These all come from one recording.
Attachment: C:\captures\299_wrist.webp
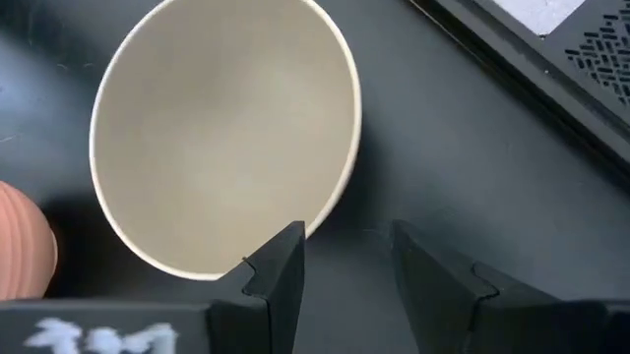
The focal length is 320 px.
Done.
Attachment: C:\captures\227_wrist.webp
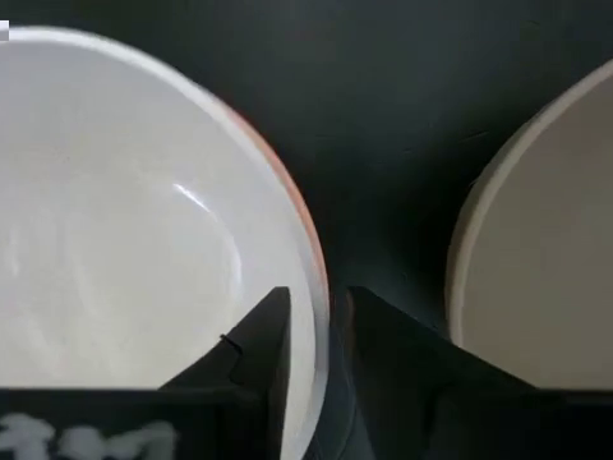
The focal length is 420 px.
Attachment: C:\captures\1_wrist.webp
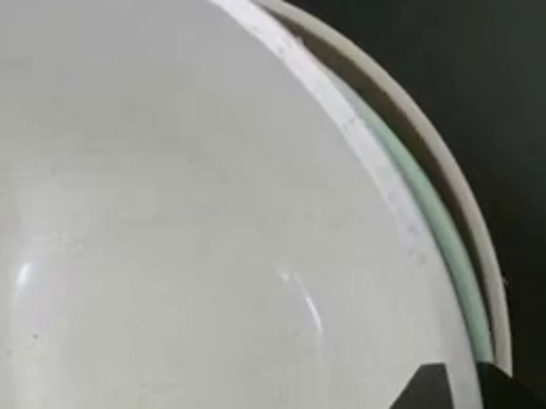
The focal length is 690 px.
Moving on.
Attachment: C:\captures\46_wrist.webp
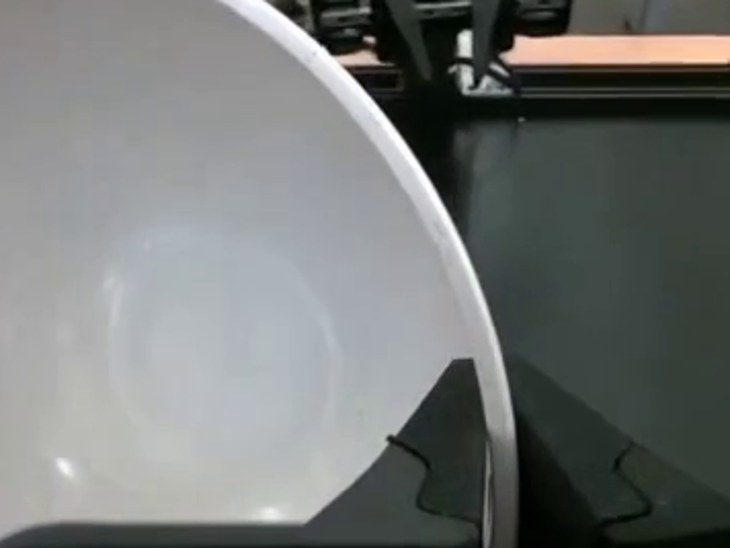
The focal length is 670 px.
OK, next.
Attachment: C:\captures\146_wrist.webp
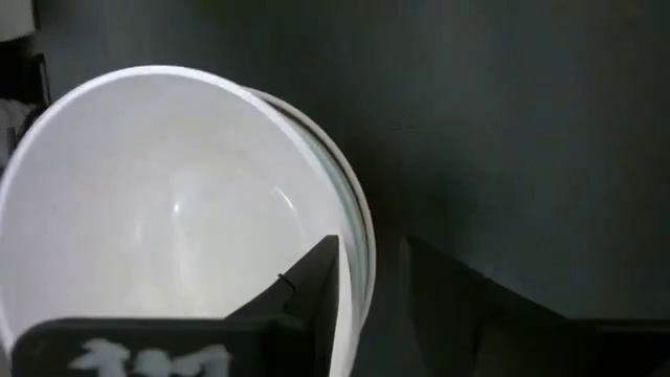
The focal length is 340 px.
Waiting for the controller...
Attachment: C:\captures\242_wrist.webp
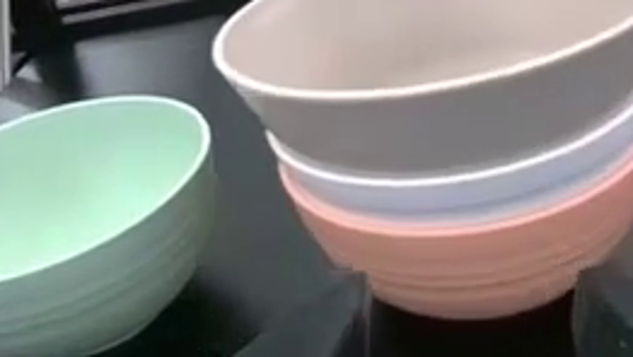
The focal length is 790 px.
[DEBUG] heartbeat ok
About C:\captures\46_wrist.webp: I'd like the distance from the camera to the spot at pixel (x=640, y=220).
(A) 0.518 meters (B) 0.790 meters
A
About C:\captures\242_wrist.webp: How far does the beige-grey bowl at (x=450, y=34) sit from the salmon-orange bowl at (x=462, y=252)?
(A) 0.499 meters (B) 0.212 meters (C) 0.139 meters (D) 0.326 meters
C
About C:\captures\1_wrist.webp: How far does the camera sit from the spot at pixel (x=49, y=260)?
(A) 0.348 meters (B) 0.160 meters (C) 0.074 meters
B
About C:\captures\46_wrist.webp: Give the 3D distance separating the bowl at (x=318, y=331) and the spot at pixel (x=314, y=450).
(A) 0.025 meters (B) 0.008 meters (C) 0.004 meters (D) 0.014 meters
A
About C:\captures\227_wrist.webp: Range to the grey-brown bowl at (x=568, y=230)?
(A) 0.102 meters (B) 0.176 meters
B
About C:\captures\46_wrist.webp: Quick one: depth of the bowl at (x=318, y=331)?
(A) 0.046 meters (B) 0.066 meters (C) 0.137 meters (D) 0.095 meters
C
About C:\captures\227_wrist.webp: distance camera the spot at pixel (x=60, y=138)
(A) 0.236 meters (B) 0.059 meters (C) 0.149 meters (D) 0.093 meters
C
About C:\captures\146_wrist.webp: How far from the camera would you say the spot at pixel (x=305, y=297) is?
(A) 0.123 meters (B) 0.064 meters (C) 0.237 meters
B
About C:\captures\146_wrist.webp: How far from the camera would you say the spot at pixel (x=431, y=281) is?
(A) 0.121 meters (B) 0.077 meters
B
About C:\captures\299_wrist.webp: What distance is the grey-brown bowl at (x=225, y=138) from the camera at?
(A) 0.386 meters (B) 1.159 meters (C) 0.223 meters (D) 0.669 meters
C
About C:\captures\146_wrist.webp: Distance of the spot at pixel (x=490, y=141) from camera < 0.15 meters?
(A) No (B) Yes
A
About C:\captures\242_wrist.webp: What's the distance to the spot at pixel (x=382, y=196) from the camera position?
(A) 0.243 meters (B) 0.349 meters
A
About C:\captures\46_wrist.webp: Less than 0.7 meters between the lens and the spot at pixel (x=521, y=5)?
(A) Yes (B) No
A
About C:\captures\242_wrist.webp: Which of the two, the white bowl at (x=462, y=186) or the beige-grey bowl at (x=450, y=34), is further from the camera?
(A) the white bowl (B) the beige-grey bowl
B
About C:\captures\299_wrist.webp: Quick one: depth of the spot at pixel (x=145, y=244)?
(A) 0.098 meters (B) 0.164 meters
B
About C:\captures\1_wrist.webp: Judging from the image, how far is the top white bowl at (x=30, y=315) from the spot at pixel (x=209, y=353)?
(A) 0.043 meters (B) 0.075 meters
A
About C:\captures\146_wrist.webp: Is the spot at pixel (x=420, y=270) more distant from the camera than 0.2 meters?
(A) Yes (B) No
B
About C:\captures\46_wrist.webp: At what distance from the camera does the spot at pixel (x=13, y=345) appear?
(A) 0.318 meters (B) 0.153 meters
B
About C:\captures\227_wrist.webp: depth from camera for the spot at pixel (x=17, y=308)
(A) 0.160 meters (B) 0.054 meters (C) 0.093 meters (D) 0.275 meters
A
